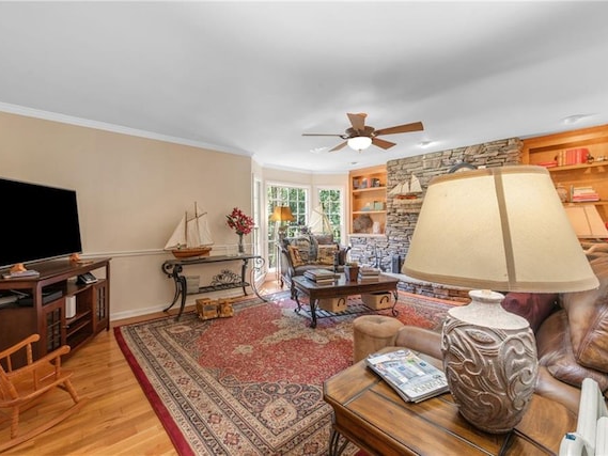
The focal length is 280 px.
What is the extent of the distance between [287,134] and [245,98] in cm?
113

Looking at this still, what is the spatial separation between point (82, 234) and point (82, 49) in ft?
6.99

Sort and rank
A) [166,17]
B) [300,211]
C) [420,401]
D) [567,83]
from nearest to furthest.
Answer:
1. [420,401]
2. [166,17]
3. [567,83]
4. [300,211]

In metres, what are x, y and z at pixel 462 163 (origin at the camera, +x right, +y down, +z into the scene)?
(2.57, -1.04, 4.61)

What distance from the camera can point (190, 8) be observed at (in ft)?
5.14

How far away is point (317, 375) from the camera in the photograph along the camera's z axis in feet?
7.41

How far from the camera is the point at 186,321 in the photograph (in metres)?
3.41

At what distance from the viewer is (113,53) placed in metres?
2.00

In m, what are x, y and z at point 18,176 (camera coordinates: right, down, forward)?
(-2.97, -0.53, 2.89)

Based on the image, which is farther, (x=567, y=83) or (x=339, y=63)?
(x=567, y=83)

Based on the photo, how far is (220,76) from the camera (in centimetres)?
232

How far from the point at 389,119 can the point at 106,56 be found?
2.73 meters

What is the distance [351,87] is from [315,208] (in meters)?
3.92

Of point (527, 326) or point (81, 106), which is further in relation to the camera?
point (81, 106)

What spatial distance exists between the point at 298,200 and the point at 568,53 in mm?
4929

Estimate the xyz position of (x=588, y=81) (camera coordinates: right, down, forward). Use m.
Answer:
(2.52, -1.30, 2.52)

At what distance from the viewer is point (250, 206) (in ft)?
15.6

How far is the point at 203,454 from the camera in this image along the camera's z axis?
151 cm

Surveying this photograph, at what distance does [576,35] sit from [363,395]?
260 centimetres

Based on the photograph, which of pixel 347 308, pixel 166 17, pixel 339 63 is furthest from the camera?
pixel 347 308

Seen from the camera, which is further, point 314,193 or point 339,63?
point 314,193

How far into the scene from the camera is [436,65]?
221 centimetres

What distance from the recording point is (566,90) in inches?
106
